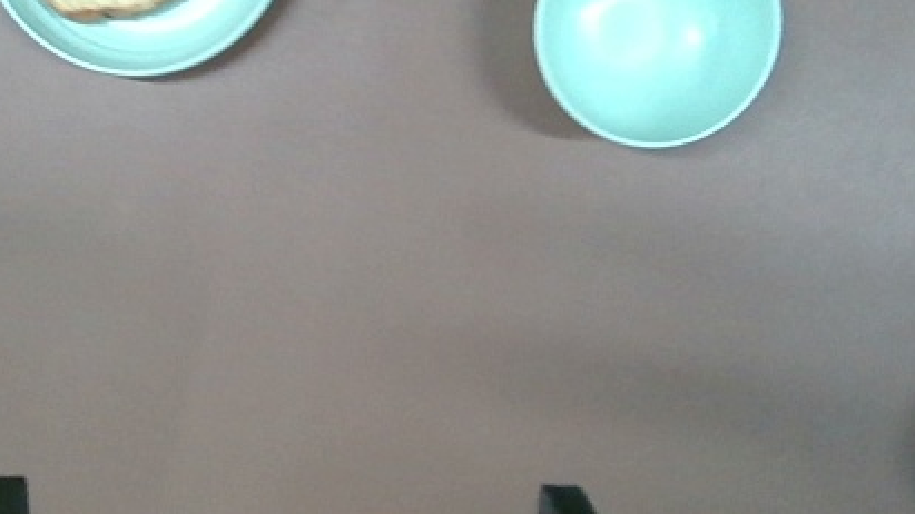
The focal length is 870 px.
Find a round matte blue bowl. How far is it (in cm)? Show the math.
Location: (660, 1)
Edges: (535, 26), (780, 26)
Size in the image = 780 - 535 = 245 px
Actual size ≈ 13.8 cm
Distance = focal length · actual size / size in the image = 870 · 13.8 / 245 = 49.0 cm
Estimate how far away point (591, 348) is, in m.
0.56
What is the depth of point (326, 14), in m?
0.55
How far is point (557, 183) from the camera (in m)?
0.55
